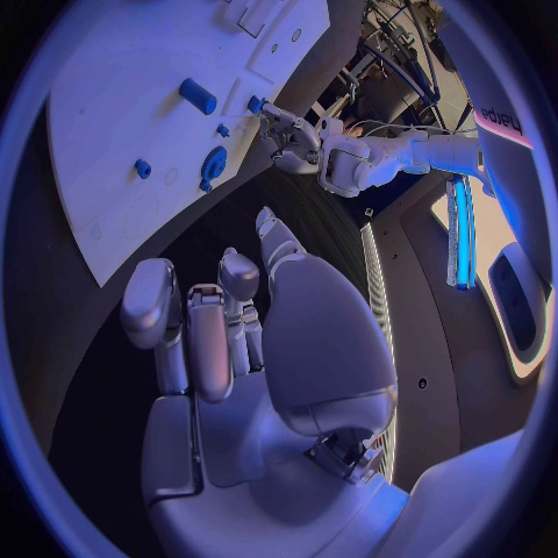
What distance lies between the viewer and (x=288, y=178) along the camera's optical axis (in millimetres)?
1429

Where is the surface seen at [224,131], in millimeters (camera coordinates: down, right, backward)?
(-187, -79, -201)

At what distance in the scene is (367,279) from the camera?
2.27 meters

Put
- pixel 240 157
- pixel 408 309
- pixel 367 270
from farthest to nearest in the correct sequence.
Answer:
pixel 367 270 → pixel 408 309 → pixel 240 157

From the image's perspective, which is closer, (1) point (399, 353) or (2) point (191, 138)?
(2) point (191, 138)

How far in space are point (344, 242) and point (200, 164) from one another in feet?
6.94

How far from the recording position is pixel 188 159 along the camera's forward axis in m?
0.19

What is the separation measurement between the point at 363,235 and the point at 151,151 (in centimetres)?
346.8

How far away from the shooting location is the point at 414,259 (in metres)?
1.70

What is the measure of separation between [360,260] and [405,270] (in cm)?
73.3

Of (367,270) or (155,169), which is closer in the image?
(155,169)

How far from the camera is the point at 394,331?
151.9 cm

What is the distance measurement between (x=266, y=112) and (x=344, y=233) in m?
2.21

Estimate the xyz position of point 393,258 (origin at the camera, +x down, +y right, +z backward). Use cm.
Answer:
(-24.7, 189.4, -205.0)

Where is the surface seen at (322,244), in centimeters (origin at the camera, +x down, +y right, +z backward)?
(-26.6, 48.0, -149.7)

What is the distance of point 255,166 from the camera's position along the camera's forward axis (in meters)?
0.56

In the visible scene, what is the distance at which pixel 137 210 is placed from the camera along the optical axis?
151 mm

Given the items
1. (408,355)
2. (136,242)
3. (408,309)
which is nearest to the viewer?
(136,242)

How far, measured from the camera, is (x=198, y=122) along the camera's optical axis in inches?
5.96

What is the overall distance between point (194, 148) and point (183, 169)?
0.101ft

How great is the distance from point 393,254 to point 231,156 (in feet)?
8.89

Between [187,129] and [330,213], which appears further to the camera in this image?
[330,213]

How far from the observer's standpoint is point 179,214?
0.907ft
